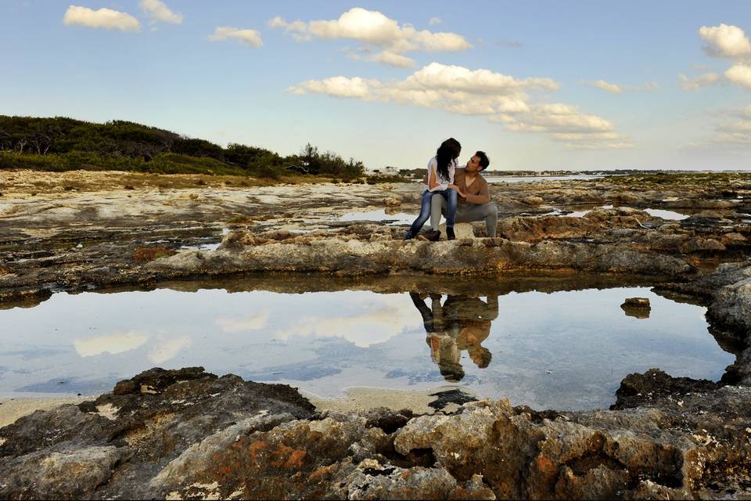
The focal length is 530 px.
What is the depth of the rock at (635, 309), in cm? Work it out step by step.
Opposite edges: (620, 307), (651, 307)
True size ~ 38.3 cm
Apparent size = 651 - 620 = 31 px
Depth = focal length * true size / apparent size = 530 * 38.3 / 31 = 654.8 cm
